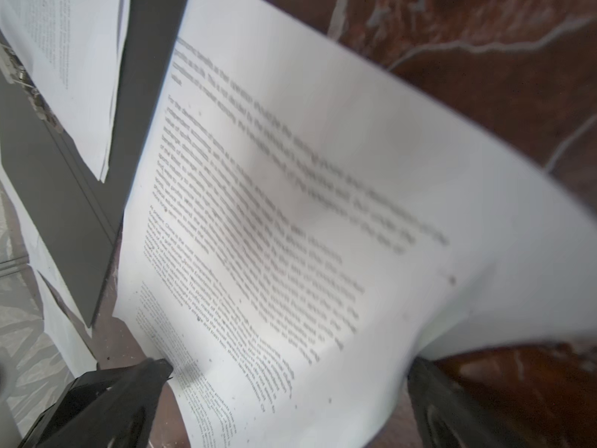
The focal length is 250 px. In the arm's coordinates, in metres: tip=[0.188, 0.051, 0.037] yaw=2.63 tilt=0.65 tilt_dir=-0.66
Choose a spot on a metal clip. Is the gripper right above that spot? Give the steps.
Metal clip: at (13, 70)
Where the gripper would land: (317, 323)
Gap right in the image ~ -0.291 m
Gap up in the image ~ 0.118 m
Image right, in the arm's axes = (cos(yaw), sin(yaw)) = (cos(2.63), sin(2.63)) = (-0.872, 0.490)
Image up, in the arm's axes = (-sin(yaw), cos(yaw)) = (-0.490, -0.872)
Move = gap right * image right + gap up * image up = -0.291 * (-0.872, 0.490) + 0.118 * (-0.490, -0.872) = (0.196, -0.245) m
Target = tip + move = (0.188, 0.051) + (0.196, -0.245) = (0.384, -0.194) m
Length of the move = sqrt(0.196**2 + (-0.245)**2) = 0.314 m
Lined up (within 0.02 m)? 0.314 >= 0.02, so no
